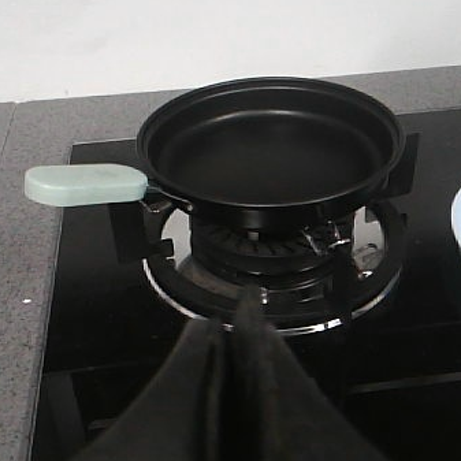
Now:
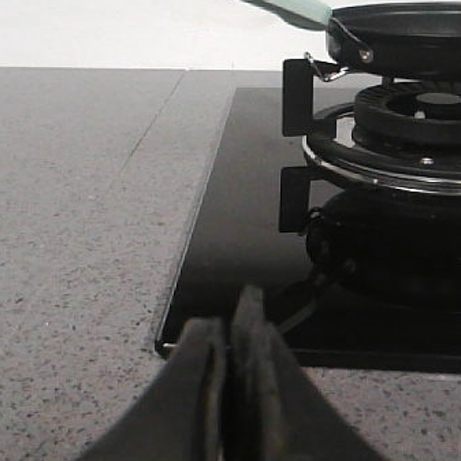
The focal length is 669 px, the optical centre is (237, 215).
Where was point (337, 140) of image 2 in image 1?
[176, 257]
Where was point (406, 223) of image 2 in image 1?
hidden
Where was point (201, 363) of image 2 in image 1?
on the gripper
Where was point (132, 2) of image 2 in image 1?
out of view
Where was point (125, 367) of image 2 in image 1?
out of view
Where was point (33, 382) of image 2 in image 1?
out of view
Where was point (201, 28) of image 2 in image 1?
[24, 59]
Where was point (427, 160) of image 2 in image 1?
[262, 293]
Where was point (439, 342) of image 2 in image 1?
out of view
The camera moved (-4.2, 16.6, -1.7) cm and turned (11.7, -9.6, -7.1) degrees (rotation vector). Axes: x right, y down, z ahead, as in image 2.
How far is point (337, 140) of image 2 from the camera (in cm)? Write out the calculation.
In image 1: (176, 257)
Lens distortion: small
Without the rotation = (176, 257) rotated by (-11.7, 9.6, 7.1) degrees = (275, 396)
Shift in y = 396 - 140 = 256 px
Pixels from centre = 396 - 215 = 181 px
Depth = (focal length × move down - pixels from centre × move ahead) / shift = (669 × 16.6 - 181 × (-1.7)) / 256 = (11105.4 - (-307.7)) / 256 = 11413.1 / 256 = 44.6 cm
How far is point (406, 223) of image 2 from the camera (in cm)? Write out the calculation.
In image 1: hidden, so can't triangulate
Estimated depth ≈ 35.0 cm
